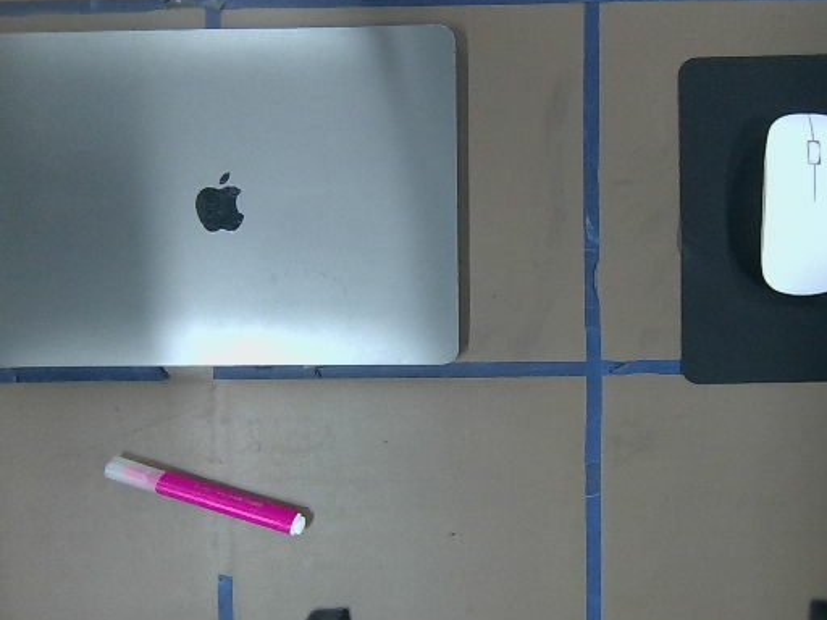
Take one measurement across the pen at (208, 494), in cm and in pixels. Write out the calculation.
Actual size ≈ 13.6 cm
Edges: (107, 464), (303, 524)
Size in the image = √((303 - 107)² + (524 - 464)²) = 205 px
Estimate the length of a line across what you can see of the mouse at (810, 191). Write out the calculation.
Actual size ≈ 11.2 cm
Edges: (810, 113), (810, 294)
Size in the image = 294 - 113 = 181 px
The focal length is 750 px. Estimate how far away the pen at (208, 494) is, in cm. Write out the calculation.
Distance from the camera = focal length × actual size / size in the image = 750 × 13.6 / 205 = 49.8 cm
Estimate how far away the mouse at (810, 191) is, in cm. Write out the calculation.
Distance from the camera = focal length × actual size / size in the image = 750 × 11.2 / 181 = 46.4 cm
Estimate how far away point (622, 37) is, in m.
0.478
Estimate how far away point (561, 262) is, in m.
0.487
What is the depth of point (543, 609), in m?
0.502
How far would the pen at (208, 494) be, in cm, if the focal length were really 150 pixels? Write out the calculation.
Distance from the camera = focal length × actual size / size in the image = 150 × 13.6 / 205 = 10.0 cm
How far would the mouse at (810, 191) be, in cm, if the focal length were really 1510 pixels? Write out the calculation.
Distance from the camera = focal length × actual size / size in the image = 1510 × 11.2 / 181 = 93.4 cm
